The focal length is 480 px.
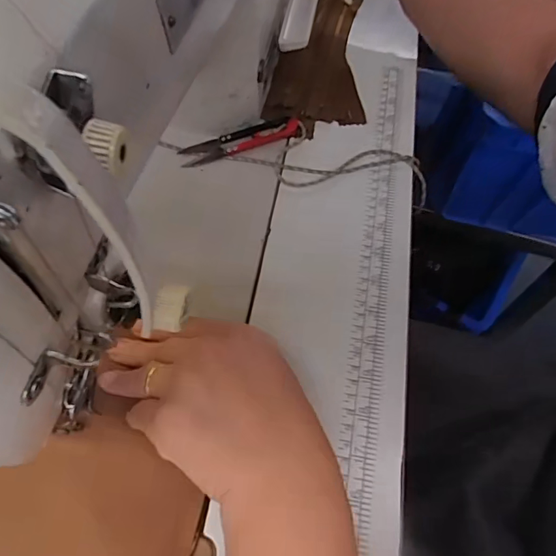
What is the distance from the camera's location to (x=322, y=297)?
351 mm

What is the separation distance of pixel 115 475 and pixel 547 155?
37.3cm

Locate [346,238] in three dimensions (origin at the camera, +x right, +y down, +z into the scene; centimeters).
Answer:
(5.3, -3.1, 37.5)

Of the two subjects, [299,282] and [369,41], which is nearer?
[299,282]

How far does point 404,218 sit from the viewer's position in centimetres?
38.8

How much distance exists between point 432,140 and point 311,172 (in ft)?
1.042

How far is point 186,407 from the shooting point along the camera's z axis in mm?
229

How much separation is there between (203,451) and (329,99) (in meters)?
0.344

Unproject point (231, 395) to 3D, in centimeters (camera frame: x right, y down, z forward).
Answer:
(-2.3, 5.8, 23.6)

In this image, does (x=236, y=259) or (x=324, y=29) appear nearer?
(x=236, y=259)

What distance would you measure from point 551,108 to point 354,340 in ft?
0.716

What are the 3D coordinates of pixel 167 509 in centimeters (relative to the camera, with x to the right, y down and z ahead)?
(-6.2, 13.0, 26.7)

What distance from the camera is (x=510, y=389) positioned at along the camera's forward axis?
19.68 inches

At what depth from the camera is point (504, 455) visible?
1.344ft

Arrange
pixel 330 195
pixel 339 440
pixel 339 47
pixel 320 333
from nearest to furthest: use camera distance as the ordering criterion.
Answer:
pixel 339 440
pixel 320 333
pixel 330 195
pixel 339 47

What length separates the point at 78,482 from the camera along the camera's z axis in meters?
0.264

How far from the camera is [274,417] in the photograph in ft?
0.775

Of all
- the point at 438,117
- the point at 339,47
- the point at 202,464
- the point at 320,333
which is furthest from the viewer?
the point at 438,117

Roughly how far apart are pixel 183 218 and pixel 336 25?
0.287 meters

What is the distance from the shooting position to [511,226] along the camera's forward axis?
703mm

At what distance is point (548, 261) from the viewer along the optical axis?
76.0 centimetres

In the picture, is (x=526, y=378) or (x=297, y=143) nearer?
(x=297, y=143)

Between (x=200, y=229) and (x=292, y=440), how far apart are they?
0.644 ft
